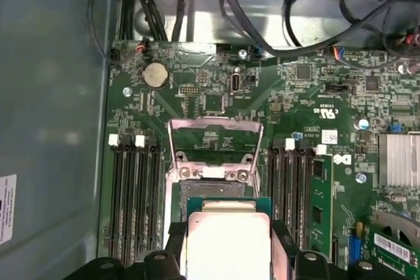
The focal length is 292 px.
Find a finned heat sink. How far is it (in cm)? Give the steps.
Position in the image: (412, 161)
Endpoints: (410, 134), (410, 186)
Size in the image = 186 - 134 = 52 px
Actual size ≈ 4.1 cm
Depth = focal length × actual size / size in the image = 292 × 4.1 / 52 = 23.0 cm
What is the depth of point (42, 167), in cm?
15.6
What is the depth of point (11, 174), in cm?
13.2
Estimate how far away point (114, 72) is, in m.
0.243
